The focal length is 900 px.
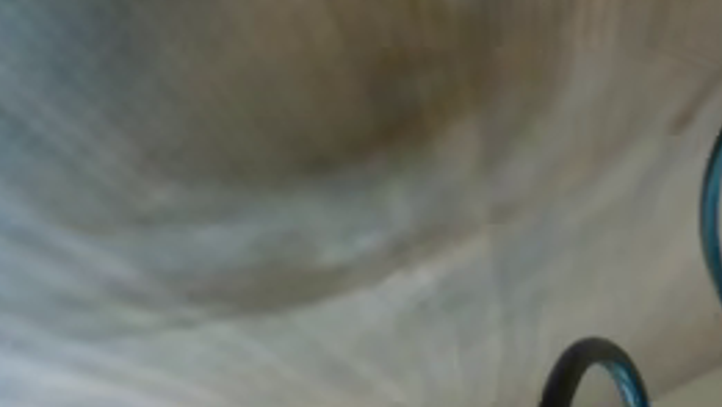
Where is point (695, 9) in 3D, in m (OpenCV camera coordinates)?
(0.046, -0.027, 0.117)

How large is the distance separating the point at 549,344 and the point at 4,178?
23.8 centimetres

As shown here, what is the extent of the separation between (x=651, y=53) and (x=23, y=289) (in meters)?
0.088

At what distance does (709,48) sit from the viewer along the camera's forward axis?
0.131 meters

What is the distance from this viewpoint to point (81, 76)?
0.086 metres

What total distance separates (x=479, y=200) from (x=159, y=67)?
0.076 metres

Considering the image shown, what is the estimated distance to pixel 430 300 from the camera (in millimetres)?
196

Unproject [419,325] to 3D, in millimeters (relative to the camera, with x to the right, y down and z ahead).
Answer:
(14, 28, 212)

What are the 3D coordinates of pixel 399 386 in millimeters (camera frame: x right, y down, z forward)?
(12, 53, 266)

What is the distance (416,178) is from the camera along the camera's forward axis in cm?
13.4

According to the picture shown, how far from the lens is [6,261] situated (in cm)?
11.2

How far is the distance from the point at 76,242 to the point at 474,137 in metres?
0.053

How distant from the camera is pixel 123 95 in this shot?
91mm

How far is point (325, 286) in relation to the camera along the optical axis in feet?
0.531

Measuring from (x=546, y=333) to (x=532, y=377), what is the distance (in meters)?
0.079

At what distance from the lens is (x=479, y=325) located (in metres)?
0.238

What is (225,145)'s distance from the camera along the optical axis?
0.106 m
